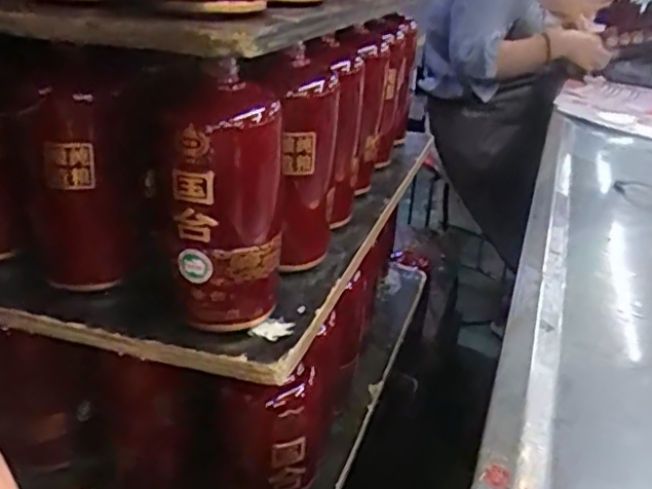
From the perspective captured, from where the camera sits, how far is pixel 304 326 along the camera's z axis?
0.497 metres

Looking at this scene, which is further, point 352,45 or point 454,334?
point 454,334

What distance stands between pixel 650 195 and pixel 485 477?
0.710 meters

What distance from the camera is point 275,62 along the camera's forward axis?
519 millimetres

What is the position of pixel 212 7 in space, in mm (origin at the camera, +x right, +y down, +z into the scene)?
(-70, -147, 421)

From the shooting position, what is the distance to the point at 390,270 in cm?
101.0

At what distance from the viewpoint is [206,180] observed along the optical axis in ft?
1.364

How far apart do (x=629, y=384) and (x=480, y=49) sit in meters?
0.782

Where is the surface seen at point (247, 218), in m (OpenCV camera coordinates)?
(-0.053, -0.018, 0.464)

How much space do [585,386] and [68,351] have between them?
51.93 inches

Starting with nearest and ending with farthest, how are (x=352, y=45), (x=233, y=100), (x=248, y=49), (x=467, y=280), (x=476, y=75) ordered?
(x=248, y=49) < (x=233, y=100) < (x=352, y=45) < (x=476, y=75) < (x=467, y=280)

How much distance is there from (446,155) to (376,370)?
3.102 ft

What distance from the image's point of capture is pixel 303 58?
1.679 feet

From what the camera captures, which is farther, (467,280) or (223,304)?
(467,280)

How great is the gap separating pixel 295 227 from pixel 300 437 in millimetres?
177

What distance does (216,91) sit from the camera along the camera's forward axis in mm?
445

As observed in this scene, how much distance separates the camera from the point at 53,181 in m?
0.478

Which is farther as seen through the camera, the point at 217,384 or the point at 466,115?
the point at 466,115

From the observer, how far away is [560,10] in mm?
1635

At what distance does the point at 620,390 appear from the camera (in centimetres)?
146.8

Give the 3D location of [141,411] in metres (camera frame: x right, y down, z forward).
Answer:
(-0.147, 0.133, 0.545)

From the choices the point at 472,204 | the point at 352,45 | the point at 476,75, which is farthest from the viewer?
the point at 472,204

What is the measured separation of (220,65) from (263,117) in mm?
41
